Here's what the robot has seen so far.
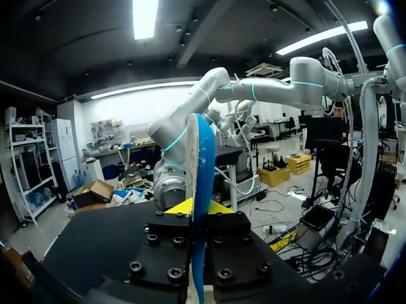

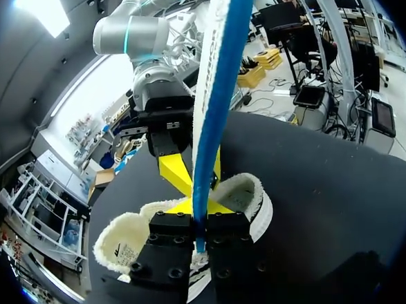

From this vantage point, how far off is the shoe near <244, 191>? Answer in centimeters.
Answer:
18 cm
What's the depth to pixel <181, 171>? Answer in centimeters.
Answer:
12 cm
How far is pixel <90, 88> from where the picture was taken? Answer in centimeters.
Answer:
311 cm
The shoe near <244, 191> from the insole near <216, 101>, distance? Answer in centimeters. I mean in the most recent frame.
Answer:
15 cm
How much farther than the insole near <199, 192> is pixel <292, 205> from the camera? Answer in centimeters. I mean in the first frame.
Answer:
136 cm
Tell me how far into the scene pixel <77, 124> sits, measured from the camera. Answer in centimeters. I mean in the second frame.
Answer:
324 cm
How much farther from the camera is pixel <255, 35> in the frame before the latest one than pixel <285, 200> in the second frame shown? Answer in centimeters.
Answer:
263 cm
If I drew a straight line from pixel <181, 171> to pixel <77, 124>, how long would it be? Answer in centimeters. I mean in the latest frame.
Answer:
503 cm
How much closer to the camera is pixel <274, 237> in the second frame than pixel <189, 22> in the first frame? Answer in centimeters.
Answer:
206 cm
